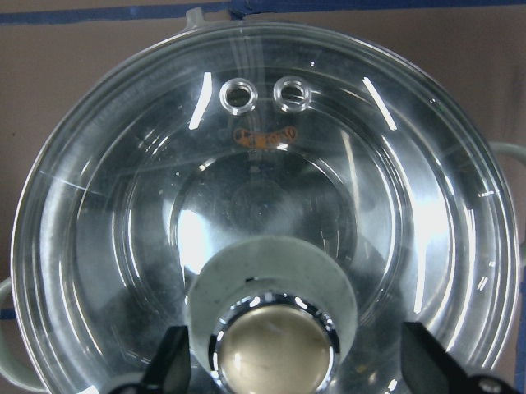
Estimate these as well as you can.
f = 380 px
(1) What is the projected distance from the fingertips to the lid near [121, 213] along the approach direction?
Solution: The lid: 3.1 in.
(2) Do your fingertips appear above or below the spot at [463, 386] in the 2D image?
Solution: In the 2D image, the fingertips are above the spot at [463, 386].
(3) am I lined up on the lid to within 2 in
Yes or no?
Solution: No
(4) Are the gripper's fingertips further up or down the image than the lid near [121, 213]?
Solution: The gripper's fingertips are further down in the image.
